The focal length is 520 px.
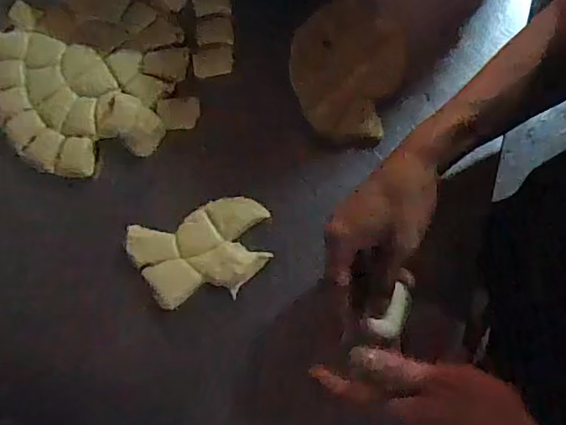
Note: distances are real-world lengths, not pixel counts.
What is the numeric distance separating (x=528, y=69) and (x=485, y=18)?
19.7cm

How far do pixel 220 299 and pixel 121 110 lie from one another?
20.3cm

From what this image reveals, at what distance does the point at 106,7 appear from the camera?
1.855 feet

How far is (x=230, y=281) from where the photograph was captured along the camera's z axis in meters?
0.51

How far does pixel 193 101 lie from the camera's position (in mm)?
550

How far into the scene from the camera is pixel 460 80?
520 mm

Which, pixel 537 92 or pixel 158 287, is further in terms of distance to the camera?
pixel 158 287

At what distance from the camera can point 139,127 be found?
0.54 m

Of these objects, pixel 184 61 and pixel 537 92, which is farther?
pixel 184 61

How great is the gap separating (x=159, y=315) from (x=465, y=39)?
0.41m

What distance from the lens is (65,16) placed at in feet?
1.87

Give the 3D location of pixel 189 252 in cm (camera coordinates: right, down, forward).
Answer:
(-8.2, 3.5, 51.5)

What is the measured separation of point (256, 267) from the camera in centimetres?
51.1

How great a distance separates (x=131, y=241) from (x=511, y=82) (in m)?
0.36

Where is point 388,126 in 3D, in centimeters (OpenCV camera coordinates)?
(10.8, -8.8, 51.8)

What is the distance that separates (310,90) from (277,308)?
0.22 meters

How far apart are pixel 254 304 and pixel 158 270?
9.2cm

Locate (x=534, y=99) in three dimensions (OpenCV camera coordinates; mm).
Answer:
(195, -87, 372)

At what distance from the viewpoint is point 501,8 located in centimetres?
52.5

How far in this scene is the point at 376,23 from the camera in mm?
530
